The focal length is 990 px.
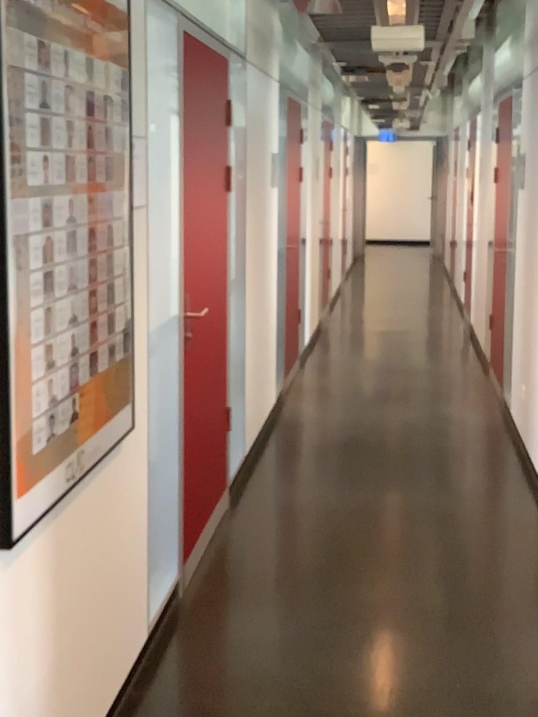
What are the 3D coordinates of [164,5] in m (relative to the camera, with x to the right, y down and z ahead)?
(-0.34, -1.14, 3.10)

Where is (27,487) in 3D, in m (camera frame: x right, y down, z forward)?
(-0.52, 0.28, 2.16)

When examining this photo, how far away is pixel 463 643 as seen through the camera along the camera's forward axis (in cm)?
344

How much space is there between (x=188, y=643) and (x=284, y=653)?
12.9 inches

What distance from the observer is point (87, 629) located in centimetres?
261

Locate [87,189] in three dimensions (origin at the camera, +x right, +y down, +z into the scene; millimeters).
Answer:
(-447, -415, 2392)

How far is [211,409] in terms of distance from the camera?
4392 millimetres

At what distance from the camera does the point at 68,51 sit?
2225mm

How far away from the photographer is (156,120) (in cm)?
312

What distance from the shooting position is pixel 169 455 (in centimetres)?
354

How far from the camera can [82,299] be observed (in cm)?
240

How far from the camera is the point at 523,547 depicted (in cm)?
425

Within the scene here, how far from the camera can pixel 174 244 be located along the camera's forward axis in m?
3.58
